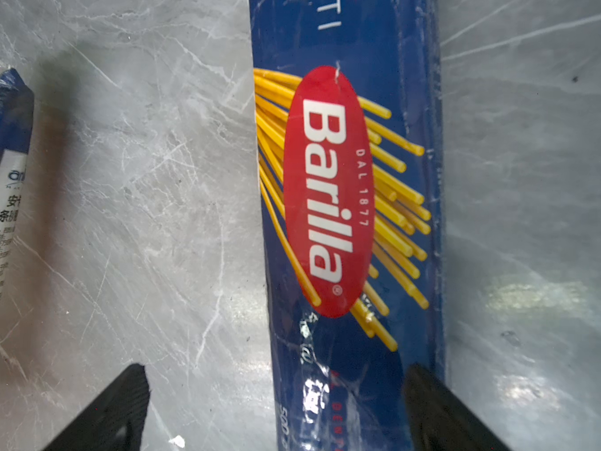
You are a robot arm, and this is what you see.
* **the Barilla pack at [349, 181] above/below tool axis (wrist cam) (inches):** up: 1.9
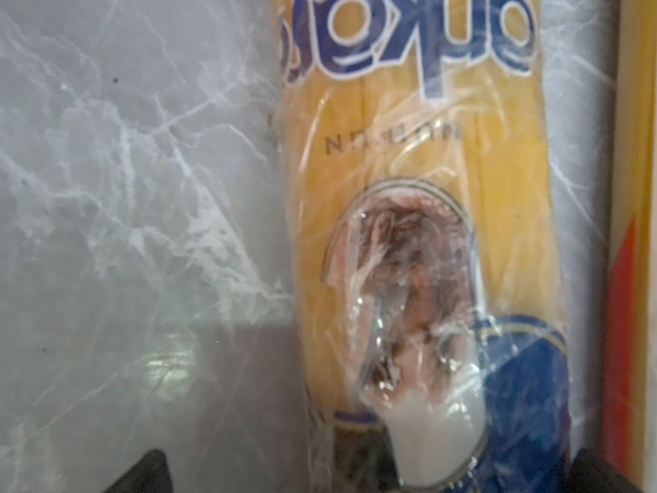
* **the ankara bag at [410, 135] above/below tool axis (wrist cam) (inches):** up: 2.7
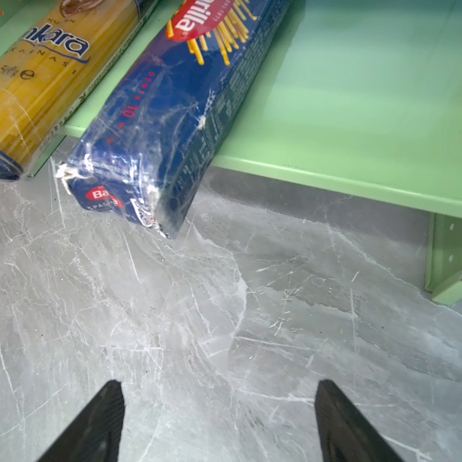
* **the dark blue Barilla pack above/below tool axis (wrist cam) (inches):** up: 2.9
